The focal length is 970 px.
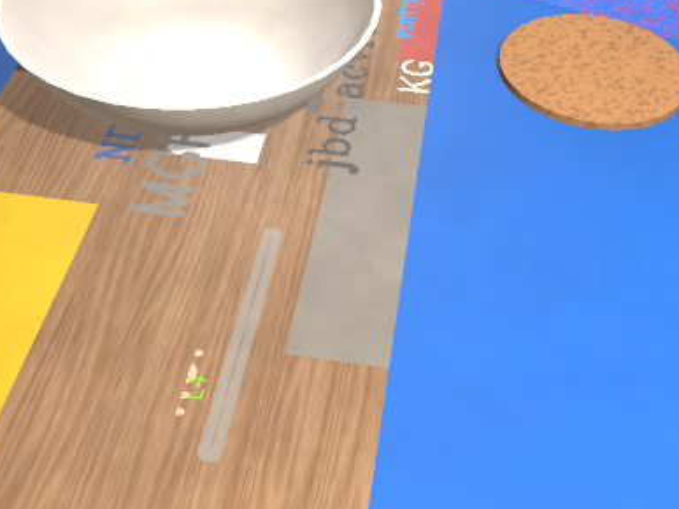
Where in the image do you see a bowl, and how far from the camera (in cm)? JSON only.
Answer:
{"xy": [188, 16], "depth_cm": 50.6}

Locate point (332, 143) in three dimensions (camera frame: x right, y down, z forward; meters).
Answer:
(-0.003, -0.050, 0.445)

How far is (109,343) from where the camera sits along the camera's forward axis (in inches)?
14.09

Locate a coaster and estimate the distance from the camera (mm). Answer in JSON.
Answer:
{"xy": [593, 72], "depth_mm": 485}

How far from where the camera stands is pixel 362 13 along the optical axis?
0.46 m

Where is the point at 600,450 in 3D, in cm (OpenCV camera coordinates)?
(9.0, 6.7, 33.2)

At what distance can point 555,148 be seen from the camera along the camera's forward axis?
1.471 ft

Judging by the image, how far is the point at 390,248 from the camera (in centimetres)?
39.7

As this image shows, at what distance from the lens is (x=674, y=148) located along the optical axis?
17.76 inches

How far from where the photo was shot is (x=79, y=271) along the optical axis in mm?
383

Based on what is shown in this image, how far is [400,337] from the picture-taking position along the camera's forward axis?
14.38 inches

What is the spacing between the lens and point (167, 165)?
430 millimetres
